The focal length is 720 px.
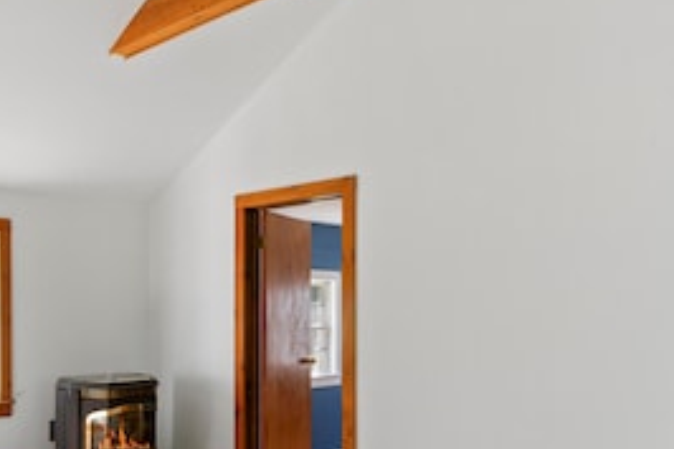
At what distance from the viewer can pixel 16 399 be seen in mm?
4671

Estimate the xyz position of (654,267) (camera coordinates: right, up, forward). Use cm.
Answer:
(132, -21, 340)

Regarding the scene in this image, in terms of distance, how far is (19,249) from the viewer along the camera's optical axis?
4.82 meters

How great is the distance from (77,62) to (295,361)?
263cm

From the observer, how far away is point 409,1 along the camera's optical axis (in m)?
4.30

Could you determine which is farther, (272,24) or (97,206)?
(97,206)

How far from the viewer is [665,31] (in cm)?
347

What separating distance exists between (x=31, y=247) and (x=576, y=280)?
352 centimetres

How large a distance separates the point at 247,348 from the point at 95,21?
232 centimetres

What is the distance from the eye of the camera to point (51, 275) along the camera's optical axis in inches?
197

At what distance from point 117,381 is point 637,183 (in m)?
3.15

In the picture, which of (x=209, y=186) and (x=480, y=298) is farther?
(x=209, y=186)

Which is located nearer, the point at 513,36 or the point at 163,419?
the point at 513,36

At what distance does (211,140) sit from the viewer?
206 inches

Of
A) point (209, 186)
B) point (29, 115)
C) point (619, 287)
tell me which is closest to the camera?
point (619, 287)

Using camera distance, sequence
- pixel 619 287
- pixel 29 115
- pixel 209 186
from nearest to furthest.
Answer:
pixel 619 287, pixel 29 115, pixel 209 186

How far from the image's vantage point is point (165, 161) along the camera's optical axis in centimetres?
522

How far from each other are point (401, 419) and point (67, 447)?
2190 mm

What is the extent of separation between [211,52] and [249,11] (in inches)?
14.1

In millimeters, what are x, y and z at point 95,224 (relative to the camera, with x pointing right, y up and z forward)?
(-1864, -3, 5312)

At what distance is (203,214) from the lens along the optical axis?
17.2 feet

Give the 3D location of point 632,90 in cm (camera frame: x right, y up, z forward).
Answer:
(124, 56, 354)

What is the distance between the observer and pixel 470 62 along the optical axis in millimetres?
4047
